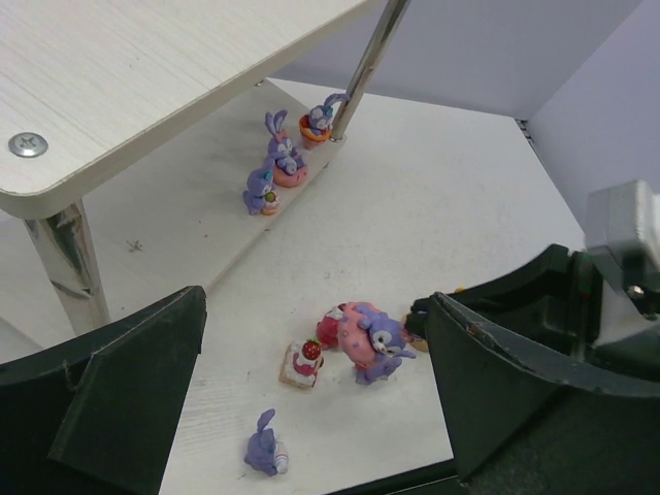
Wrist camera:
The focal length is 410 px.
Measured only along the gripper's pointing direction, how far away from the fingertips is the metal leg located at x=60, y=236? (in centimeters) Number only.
3.9
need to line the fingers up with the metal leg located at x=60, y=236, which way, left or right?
left
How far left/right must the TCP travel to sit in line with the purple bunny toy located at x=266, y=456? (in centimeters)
5.5 to the left
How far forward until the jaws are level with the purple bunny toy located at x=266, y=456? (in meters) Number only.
0.012
